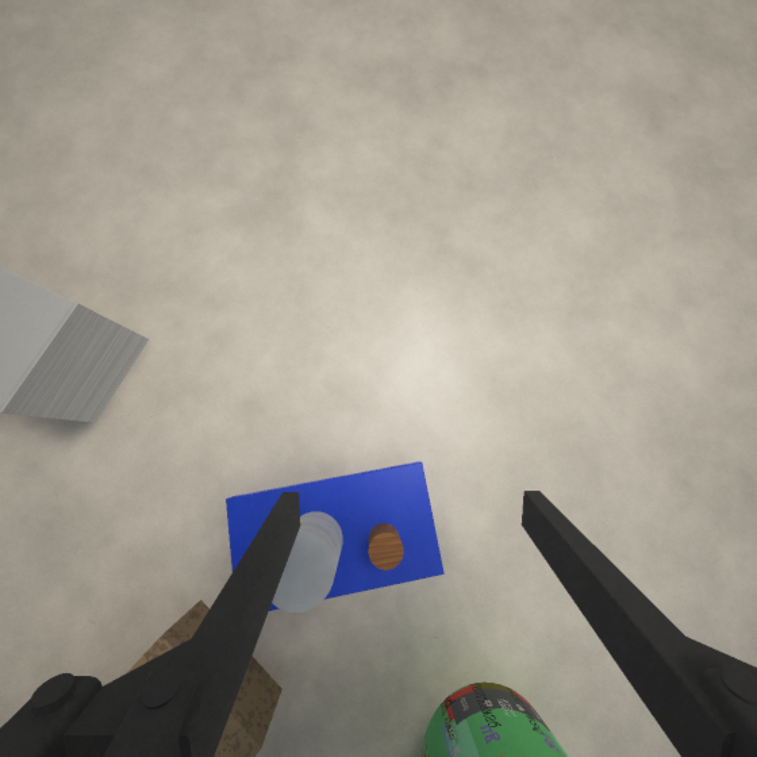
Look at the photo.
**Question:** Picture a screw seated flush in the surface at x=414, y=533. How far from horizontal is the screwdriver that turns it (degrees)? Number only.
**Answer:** 90

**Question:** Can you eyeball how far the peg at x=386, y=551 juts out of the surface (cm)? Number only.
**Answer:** 2.3

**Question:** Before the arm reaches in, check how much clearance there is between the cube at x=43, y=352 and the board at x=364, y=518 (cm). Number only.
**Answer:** 9.8

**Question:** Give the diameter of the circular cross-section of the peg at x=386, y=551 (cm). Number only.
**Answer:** 1.8

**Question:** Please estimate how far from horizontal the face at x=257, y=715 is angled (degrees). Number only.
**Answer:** 90

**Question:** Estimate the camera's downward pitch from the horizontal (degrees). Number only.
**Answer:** 78

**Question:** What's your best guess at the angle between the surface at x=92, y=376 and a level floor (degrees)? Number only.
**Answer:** 90

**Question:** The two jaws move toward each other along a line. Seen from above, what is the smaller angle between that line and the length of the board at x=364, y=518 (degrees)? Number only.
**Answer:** 10

